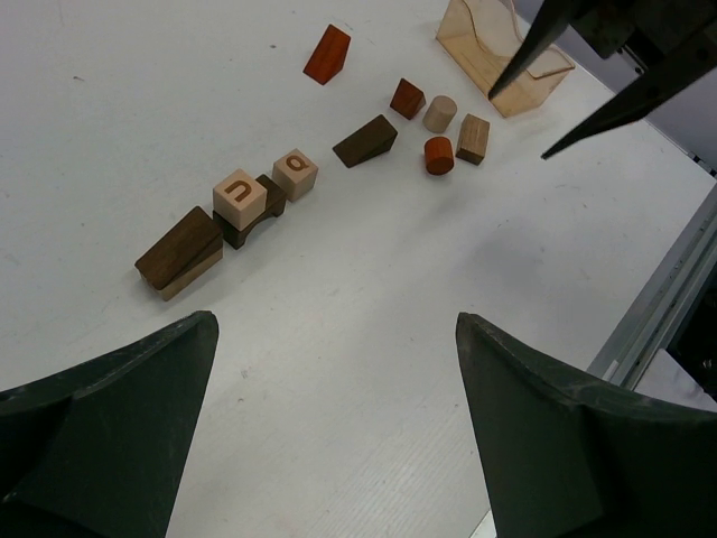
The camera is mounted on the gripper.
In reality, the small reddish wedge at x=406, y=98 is 0.034 m wide.
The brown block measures 0.032 m across.
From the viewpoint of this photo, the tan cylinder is 0.485 m away.
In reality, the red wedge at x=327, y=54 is 0.034 m wide.
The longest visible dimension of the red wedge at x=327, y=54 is 0.059 m.
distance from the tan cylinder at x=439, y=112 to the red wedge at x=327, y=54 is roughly 0.141 m
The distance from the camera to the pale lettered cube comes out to 0.336 m.
